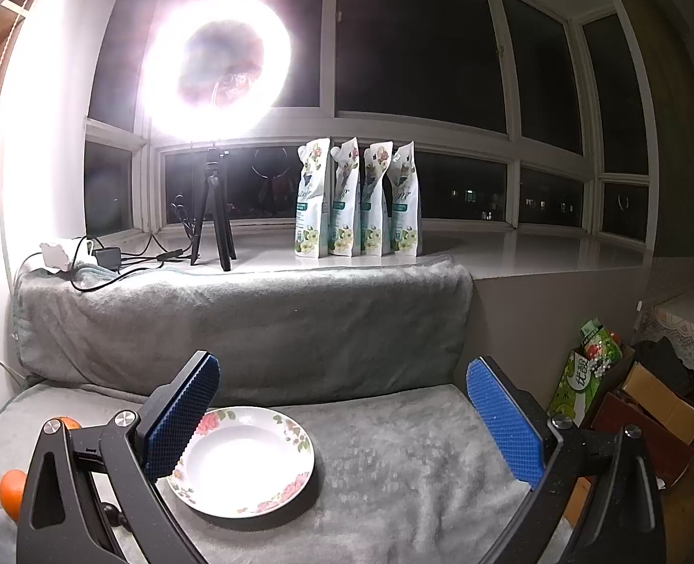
what is distance between the white flowered plate located at [242, 463] and the spot at pixel [280, 334]
No need to be exact.
Roughly 18 cm.

does the spot at pixel [546, 153] sit further than 50 cm away from the lens
(yes/no)
Yes.

Tell me which of the white flowered plate located at [242, 463] and the spot at pixel [413, 60] is more distant from the lens.
The spot at pixel [413, 60].

Any idea how far the spot at pixel [454, 254] is from the spot at pixel [413, 60]? No need to be exact.
Roughly 100 cm.

